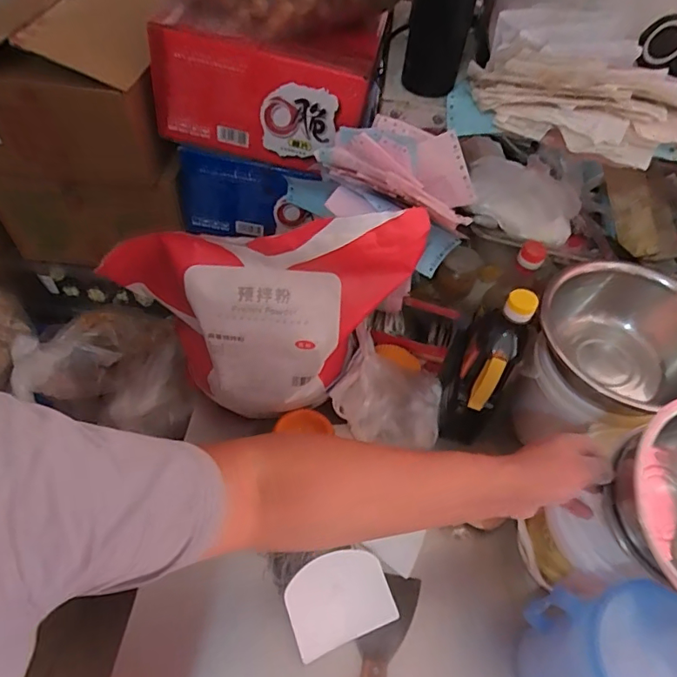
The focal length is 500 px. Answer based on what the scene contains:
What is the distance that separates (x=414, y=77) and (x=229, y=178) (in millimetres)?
272

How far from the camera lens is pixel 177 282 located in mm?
519

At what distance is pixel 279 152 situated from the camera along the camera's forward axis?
0.65 metres

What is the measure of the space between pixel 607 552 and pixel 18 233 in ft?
2.97

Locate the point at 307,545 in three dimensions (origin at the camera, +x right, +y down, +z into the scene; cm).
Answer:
(-2.5, 16.5, 40.0)

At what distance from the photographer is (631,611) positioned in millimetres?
461

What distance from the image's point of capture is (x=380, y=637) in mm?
588

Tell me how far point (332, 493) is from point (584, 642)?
29.5 cm

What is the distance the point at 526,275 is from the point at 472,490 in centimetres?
45.8

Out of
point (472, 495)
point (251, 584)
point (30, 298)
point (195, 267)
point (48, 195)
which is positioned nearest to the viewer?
point (472, 495)

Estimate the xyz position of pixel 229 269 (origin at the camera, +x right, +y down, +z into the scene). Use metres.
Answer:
(-0.111, -0.070, 0.508)

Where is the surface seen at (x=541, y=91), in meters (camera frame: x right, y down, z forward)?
(0.215, -0.261, 0.531)

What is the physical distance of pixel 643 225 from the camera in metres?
0.77

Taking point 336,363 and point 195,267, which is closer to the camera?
point 195,267

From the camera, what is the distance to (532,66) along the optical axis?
528 millimetres

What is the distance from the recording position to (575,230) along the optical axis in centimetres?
75.3

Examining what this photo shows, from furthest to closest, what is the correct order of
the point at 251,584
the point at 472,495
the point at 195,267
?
1. the point at 251,584
2. the point at 195,267
3. the point at 472,495

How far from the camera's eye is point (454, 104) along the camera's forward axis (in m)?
0.57

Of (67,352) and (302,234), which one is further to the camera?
(67,352)

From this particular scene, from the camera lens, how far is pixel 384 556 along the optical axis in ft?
2.07

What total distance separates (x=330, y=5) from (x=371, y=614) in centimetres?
70.4

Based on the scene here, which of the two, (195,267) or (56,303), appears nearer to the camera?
(195,267)

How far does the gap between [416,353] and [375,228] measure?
11.67 inches
